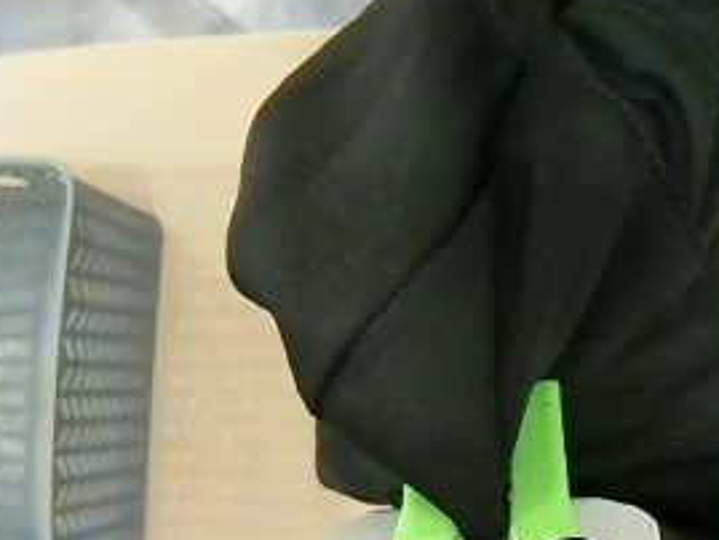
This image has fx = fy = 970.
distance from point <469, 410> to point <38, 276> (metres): 0.62
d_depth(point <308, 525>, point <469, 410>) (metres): 0.49
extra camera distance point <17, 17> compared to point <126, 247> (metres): 1.18
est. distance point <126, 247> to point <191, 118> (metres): 0.11
